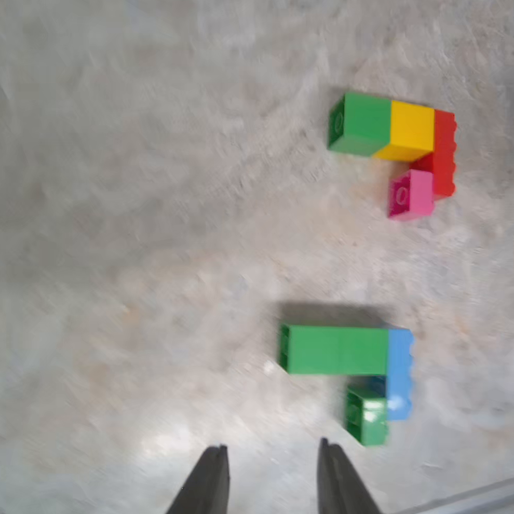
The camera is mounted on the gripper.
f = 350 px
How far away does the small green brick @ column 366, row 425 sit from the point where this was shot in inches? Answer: approx. 10.1 in
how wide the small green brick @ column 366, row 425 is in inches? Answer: approx. 1.2 in
